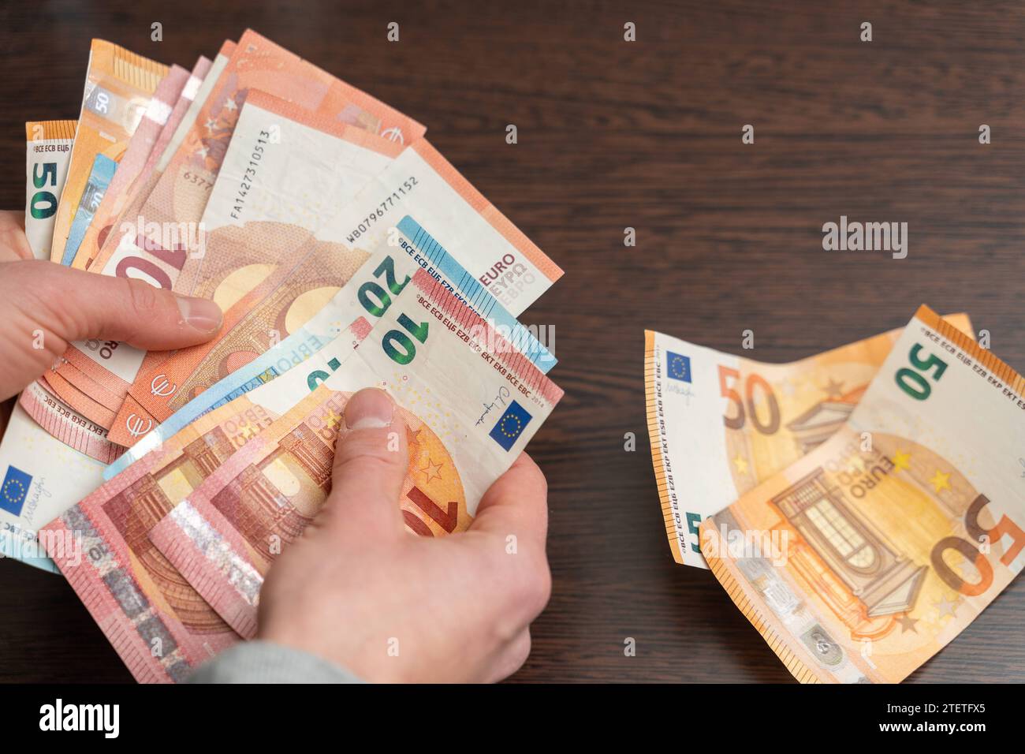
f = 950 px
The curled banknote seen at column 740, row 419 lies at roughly 12.5 inches from the camera.
